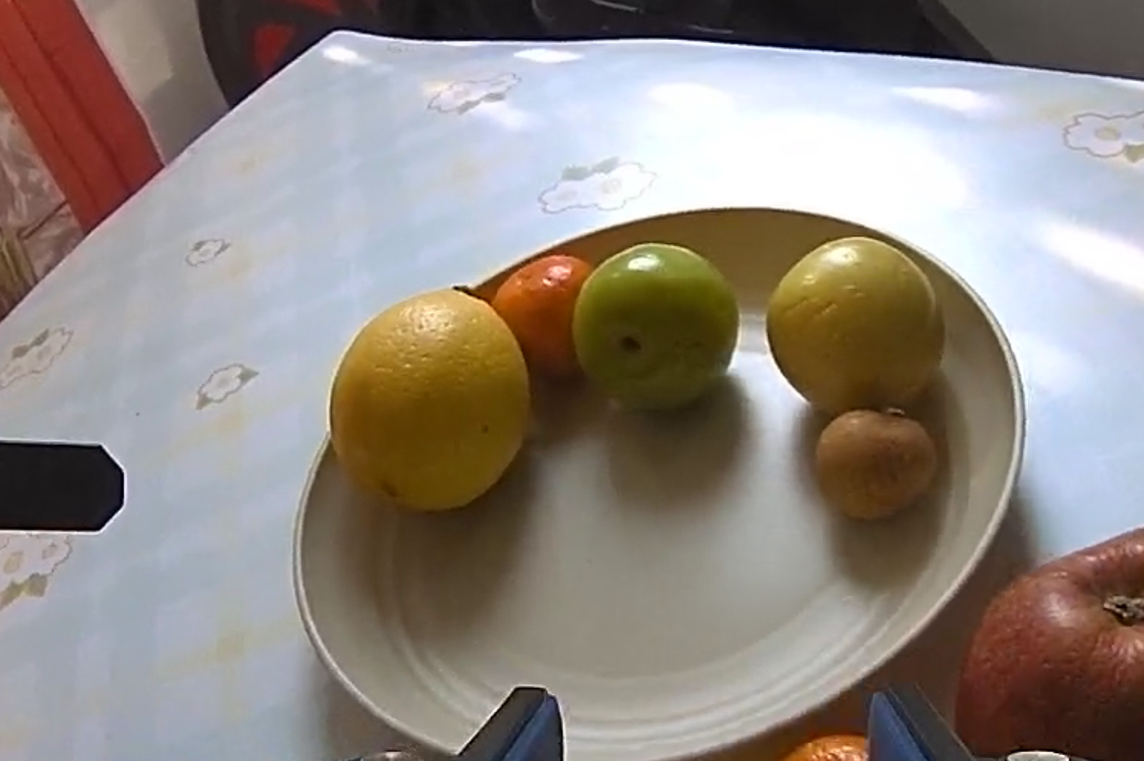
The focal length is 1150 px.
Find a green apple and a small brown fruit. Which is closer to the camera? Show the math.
Green apple: at (658, 321), depth ≈ 30.6 cm
Small brown fruit: at (874, 463), depth ≈ 27.5 cm
Comparison: 27.5 < 30.6
Closer to the camera: small brown fruit
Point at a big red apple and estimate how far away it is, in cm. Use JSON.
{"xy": [1118, 667], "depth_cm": 18.5}
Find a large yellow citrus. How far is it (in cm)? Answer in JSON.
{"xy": [427, 402], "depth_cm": 29.7}
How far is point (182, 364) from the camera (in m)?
0.43
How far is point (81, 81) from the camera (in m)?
0.82
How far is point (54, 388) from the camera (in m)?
0.45
